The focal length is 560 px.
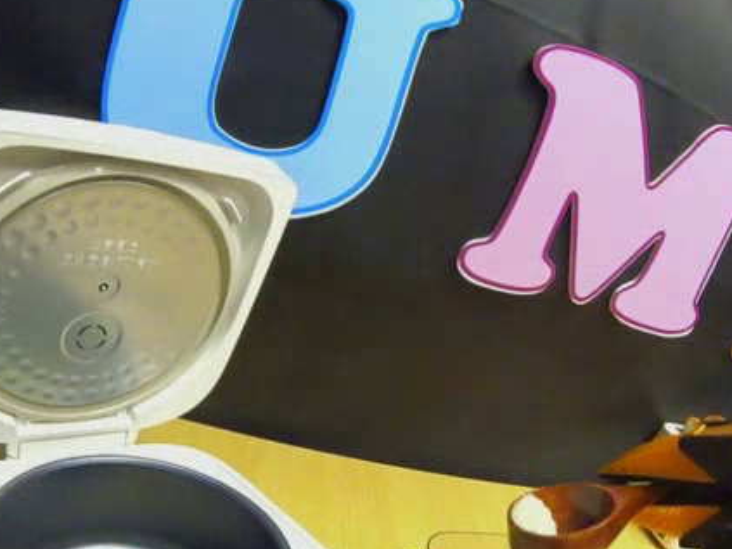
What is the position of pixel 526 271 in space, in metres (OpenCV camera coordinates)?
(0.180, -0.007, 0.602)

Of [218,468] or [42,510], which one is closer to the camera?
[42,510]

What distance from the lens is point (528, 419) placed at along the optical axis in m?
0.713

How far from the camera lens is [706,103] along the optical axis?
0.529 metres

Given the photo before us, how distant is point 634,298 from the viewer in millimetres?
627

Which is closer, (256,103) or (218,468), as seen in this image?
(218,468)

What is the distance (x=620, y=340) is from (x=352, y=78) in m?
0.479

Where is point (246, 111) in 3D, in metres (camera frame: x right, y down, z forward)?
(-0.109, -0.179, 0.503)

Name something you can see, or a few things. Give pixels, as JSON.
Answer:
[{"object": "wooden spoon", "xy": [565, 523]}]

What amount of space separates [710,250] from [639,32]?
30.5 centimetres

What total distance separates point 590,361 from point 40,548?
65.1cm

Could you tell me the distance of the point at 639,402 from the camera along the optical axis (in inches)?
27.94

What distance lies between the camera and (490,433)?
720 mm

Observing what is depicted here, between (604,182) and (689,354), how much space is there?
0.320 meters

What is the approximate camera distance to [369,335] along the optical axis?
2.063ft

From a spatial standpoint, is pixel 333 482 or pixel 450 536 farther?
pixel 333 482

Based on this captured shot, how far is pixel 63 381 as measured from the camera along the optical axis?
33.2 centimetres

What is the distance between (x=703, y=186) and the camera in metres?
0.565
